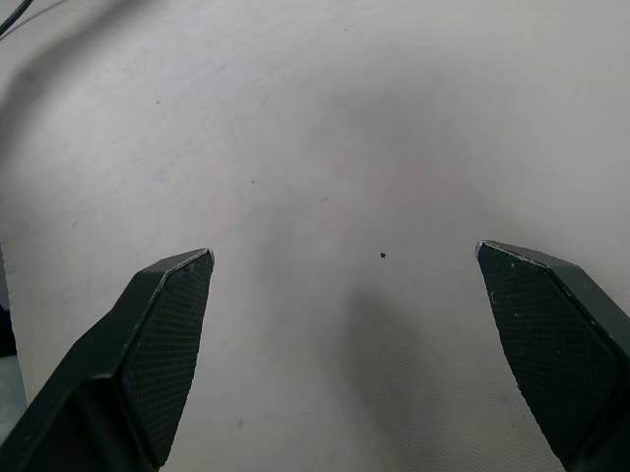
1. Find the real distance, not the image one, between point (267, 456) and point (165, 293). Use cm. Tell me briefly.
The direct distance between point (267, 456) and point (165, 293) works out to 5.9 centimeters.
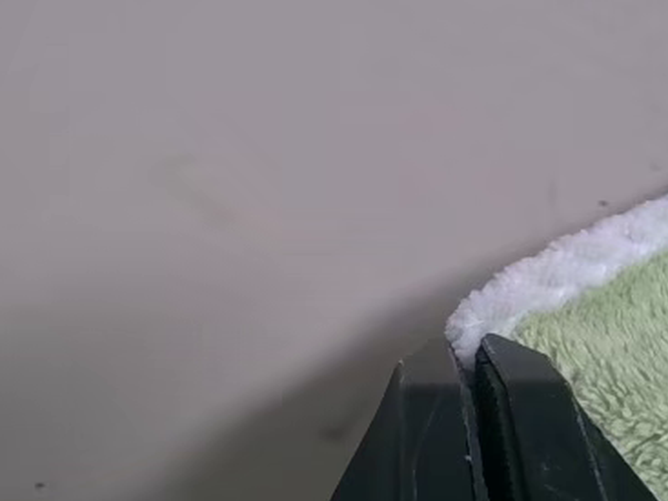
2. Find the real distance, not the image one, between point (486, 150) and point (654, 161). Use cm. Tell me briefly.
The direct distance between point (486, 150) and point (654, 161) works out to 4.0 centimeters.
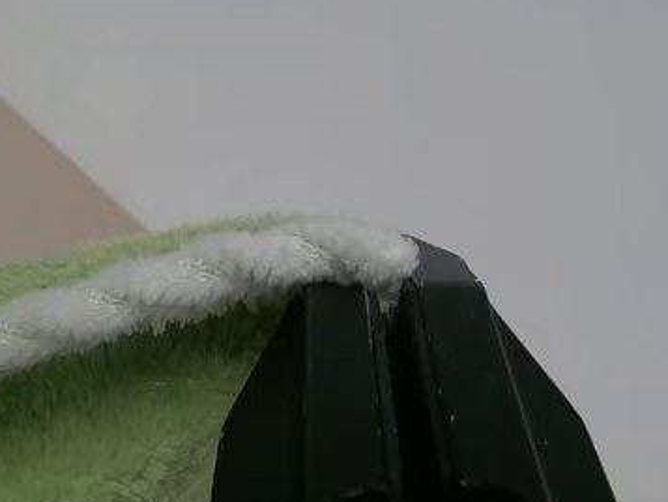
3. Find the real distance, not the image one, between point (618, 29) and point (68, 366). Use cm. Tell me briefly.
The direct distance between point (618, 29) and point (68, 366) works out to 48.0 centimeters.
